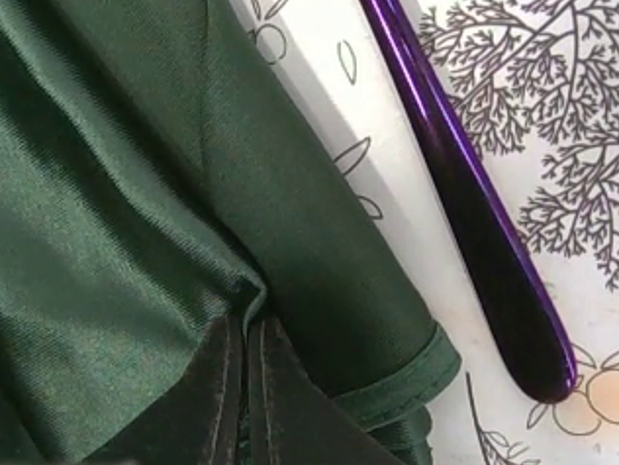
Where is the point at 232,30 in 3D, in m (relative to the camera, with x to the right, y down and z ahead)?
(-0.014, -0.035, 0.135)

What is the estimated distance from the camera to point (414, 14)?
5.09 inches

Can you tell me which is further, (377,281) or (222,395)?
(377,281)

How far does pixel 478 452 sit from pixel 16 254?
0.100m

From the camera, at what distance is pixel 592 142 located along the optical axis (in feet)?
0.412

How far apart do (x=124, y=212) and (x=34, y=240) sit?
23 mm

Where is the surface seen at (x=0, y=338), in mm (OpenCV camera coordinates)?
(-67, 23, 163)

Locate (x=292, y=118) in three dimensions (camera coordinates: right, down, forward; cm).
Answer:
(-0.3, -2.0, 13.6)

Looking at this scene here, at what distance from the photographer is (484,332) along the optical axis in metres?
0.140

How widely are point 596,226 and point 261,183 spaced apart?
0.184 ft

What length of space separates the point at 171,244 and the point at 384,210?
4.0cm

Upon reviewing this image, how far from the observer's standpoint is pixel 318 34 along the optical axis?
136 mm

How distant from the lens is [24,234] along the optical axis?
6.06 inches

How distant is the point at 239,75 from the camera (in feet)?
0.440

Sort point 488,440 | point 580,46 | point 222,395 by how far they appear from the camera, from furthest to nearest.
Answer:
1. point 488,440
2. point 580,46
3. point 222,395

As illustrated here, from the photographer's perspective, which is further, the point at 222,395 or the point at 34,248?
the point at 34,248

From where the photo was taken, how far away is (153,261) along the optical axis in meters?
0.146

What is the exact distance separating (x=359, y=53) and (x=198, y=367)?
6.0cm

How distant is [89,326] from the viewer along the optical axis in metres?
0.156

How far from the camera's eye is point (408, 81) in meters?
0.129

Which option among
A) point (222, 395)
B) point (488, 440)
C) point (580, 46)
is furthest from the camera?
point (488, 440)

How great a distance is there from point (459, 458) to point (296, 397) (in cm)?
5.9

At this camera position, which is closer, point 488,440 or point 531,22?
point 531,22
